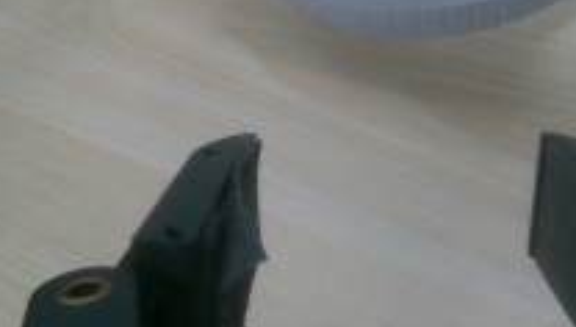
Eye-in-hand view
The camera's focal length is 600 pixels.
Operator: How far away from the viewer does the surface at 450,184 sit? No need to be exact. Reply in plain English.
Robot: 19 cm.
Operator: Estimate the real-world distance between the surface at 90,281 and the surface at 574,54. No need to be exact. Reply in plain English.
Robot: Around 19 cm.
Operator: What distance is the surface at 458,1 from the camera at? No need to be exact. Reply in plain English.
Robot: Estimated at 21 cm.
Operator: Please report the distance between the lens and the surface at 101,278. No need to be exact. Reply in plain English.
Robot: It's roughly 7 cm from the lens.
